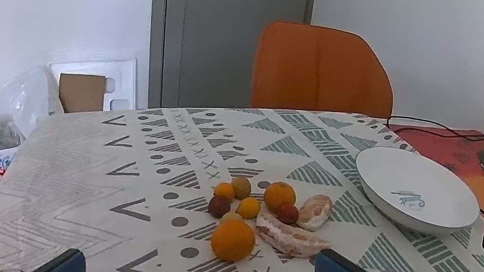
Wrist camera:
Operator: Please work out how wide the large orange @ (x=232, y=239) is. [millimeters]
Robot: Approximately 42 millimeters.
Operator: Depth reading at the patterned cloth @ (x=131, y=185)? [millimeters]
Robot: Approximately 427 millimeters.
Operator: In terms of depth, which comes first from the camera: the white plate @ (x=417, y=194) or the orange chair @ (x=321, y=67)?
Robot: The white plate.
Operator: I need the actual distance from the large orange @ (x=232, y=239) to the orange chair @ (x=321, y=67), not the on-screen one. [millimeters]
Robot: Approximately 805 millimeters.
